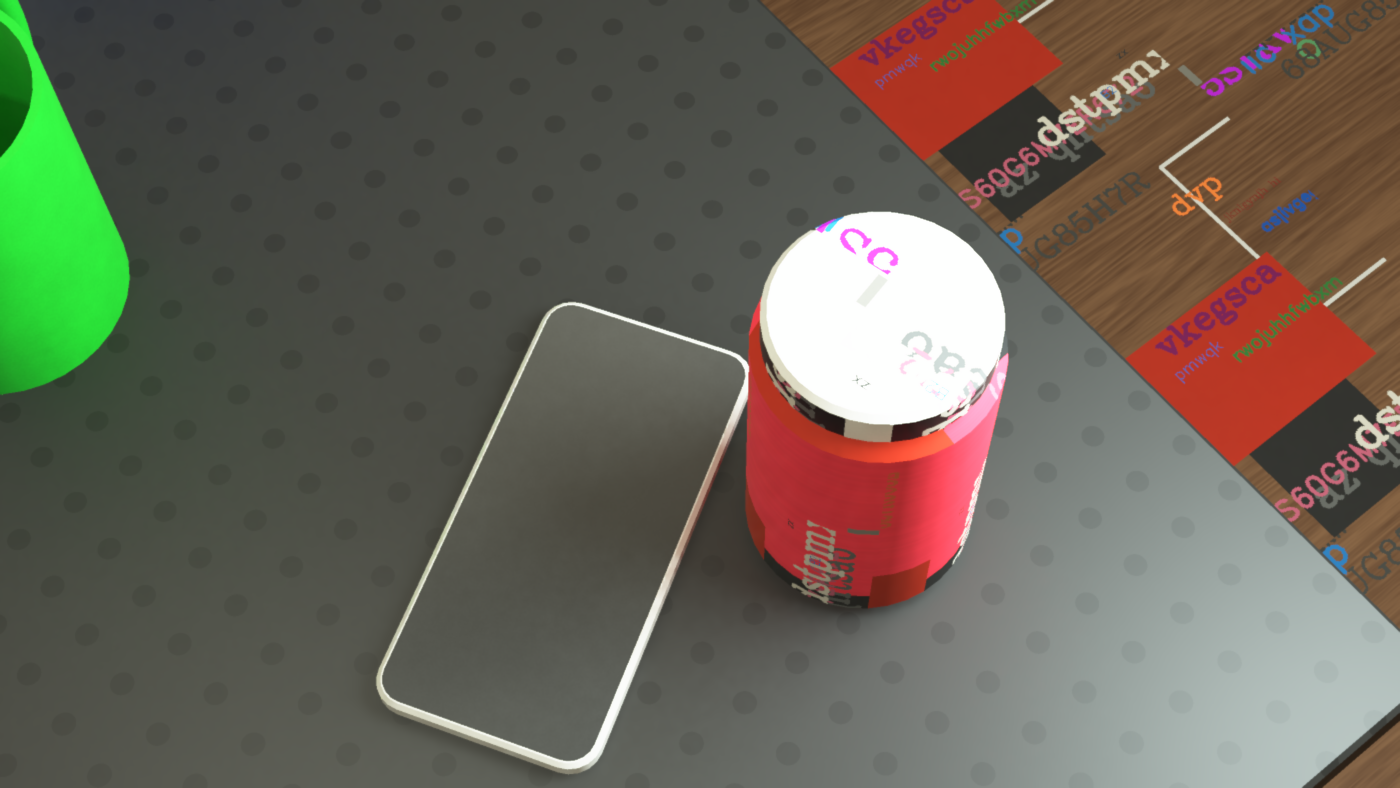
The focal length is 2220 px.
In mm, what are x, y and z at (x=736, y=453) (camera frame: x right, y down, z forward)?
(12, 20, 754)

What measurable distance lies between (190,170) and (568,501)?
7.80 inches

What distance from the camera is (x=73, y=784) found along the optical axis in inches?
27.63

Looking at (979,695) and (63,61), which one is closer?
(979,695)

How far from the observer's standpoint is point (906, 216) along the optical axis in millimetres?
642

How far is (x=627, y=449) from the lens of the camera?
74.6 cm

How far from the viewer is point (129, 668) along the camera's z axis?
2.362 feet

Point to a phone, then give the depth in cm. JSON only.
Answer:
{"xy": [566, 538], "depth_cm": 73.1}

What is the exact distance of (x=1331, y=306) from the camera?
1.54 m

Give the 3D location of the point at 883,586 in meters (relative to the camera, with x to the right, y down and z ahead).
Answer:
(0.058, 0.061, 0.706)

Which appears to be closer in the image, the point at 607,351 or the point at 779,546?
the point at 779,546

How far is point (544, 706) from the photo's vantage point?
27.71 inches

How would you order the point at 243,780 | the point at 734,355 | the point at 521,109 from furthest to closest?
the point at 521,109
the point at 734,355
the point at 243,780

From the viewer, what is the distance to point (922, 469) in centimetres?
63.5

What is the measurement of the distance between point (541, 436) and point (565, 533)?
37 mm

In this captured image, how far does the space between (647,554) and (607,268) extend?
0.380 ft

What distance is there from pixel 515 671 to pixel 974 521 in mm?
161

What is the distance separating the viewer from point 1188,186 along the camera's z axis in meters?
1.59
